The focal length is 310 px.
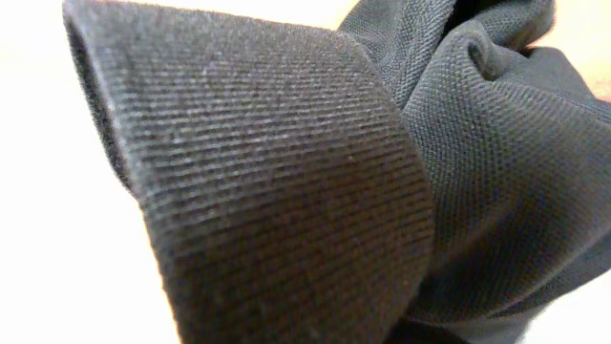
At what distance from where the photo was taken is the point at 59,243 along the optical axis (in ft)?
0.911

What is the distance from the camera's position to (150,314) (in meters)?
0.320

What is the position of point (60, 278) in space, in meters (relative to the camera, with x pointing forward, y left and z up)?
(0.275, 0.220, -0.095)

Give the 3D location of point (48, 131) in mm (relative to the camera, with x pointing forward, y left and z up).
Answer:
(280, 236, 38)

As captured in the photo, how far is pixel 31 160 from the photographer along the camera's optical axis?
27.1 cm

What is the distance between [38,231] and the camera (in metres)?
0.269

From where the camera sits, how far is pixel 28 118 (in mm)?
271

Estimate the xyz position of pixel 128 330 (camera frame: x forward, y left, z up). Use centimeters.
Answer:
(30.5, 17.7, -15.6)

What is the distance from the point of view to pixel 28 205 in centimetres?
26.6

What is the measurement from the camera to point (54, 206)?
27.9 centimetres

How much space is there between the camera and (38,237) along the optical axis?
269mm

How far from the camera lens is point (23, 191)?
26.5cm
